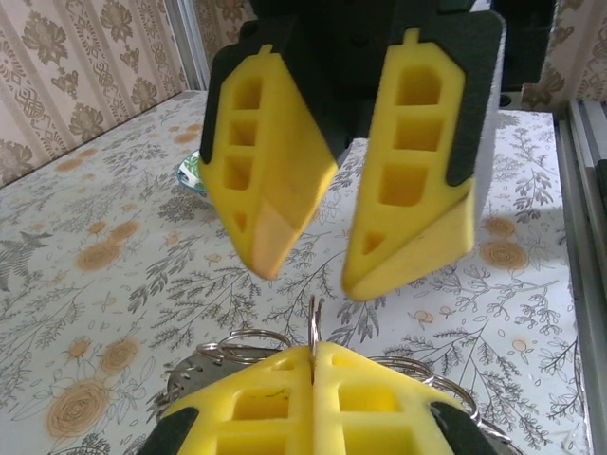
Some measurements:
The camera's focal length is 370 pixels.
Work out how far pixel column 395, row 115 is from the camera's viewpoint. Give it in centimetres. Roughly 8.8 centimetres
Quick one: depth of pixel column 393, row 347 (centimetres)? Roughly 26.9 centimetres
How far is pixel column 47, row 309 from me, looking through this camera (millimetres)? Roughly 332 millimetres
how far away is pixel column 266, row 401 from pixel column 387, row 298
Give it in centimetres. Roughly 24.5 centimetres
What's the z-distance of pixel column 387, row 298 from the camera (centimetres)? Roughly 30.5 centimetres
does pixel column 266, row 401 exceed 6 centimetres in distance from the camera Yes
